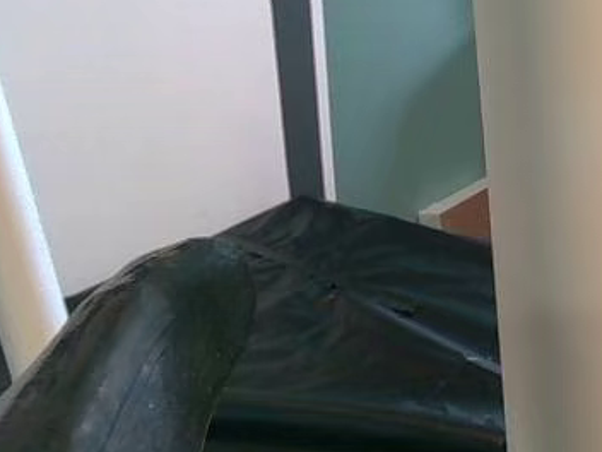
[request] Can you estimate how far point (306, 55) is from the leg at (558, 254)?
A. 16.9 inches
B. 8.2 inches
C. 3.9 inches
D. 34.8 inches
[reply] D
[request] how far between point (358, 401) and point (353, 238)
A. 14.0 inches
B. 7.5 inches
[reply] A
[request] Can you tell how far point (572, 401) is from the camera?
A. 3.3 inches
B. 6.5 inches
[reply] A
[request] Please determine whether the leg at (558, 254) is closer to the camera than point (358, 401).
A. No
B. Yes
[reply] B
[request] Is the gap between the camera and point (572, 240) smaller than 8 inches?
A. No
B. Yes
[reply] B
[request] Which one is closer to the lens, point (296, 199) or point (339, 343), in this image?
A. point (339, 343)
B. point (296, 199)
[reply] A
